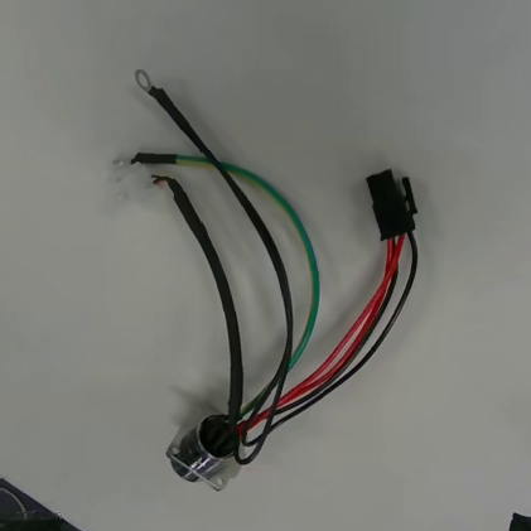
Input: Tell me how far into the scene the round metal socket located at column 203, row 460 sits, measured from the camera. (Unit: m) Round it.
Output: About 0.22 m
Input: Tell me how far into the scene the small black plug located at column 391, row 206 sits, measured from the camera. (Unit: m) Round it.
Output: About 0.18 m
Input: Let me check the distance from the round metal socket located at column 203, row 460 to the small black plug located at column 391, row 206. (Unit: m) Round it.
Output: About 0.14 m
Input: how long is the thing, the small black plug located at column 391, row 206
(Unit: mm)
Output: About 24 mm
